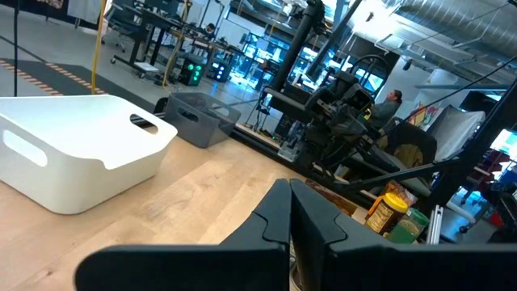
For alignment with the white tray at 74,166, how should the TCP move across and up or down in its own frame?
left 7.8 inches, down 2.0 inches

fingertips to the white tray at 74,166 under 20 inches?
yes

